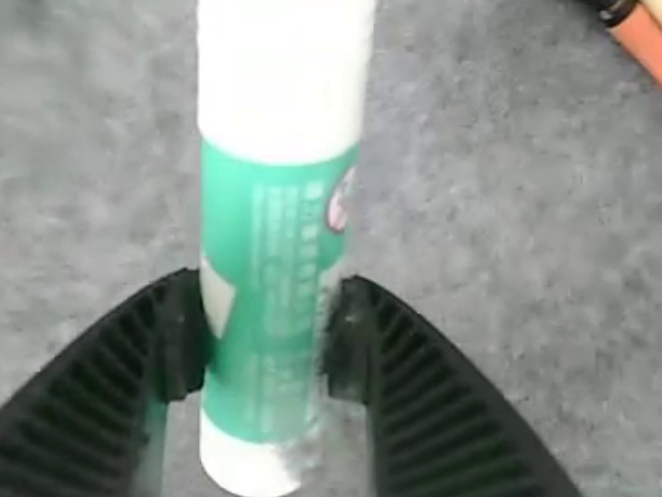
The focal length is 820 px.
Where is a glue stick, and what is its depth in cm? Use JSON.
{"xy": [287, 0], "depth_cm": 9.4}
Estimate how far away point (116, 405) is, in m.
0.099
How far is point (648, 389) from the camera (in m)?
0.258
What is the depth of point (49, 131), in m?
0.224
